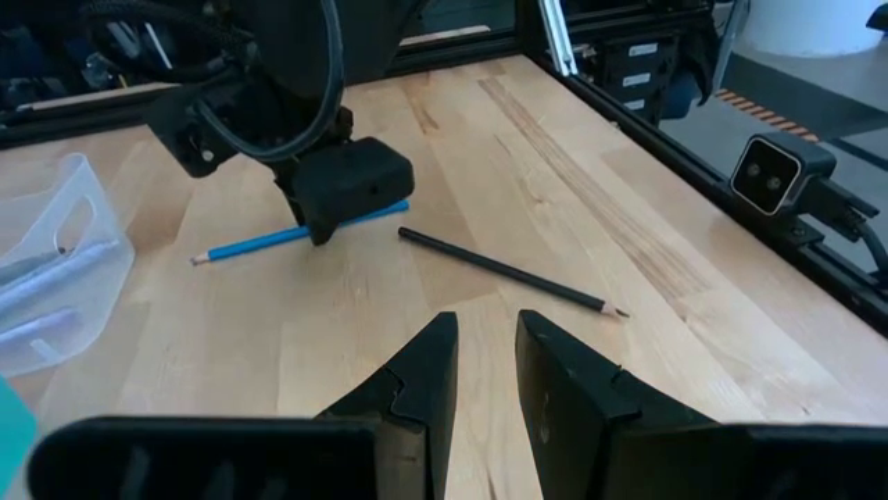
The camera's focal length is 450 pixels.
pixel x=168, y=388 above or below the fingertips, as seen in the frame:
Below.
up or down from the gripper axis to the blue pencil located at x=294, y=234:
Down.
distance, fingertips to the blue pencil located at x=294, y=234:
27.8 centimetres.
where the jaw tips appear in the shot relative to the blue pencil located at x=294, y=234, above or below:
Below.
